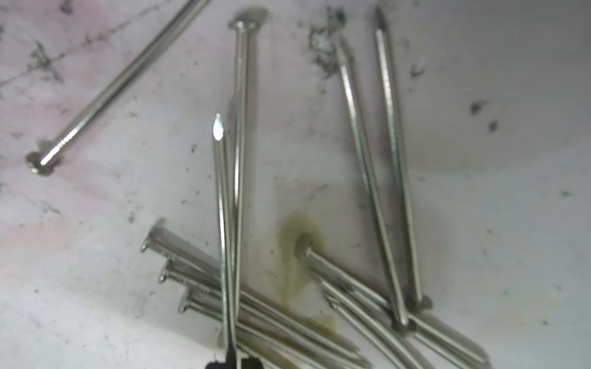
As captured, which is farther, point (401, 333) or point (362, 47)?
point (401, 333)

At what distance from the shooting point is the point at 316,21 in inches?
2.99

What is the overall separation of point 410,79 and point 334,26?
0.021m

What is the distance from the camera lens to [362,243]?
9.7cm

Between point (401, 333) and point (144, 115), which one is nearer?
point (144, 115)

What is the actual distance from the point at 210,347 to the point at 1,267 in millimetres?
67

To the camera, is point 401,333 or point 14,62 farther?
point 401,333

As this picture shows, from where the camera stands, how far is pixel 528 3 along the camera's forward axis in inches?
3.27

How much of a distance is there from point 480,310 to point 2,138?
14.1cm

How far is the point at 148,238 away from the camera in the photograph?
0.086 metres

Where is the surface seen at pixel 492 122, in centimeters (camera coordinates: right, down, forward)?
(4.6, -1.4, 9.1)

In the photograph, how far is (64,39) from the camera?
0.067 meters

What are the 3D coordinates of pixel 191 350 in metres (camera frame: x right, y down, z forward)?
(-0.034, 0.050, 0.101)

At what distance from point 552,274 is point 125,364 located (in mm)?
131

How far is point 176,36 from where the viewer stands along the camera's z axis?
0.234 ft

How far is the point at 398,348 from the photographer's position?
0.112m

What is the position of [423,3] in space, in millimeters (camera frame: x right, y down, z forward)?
(26, -36, 79)

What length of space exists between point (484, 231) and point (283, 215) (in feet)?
0.180

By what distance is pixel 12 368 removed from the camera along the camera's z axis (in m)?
0.093

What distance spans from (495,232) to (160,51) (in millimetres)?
98

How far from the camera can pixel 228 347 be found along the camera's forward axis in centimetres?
9.8
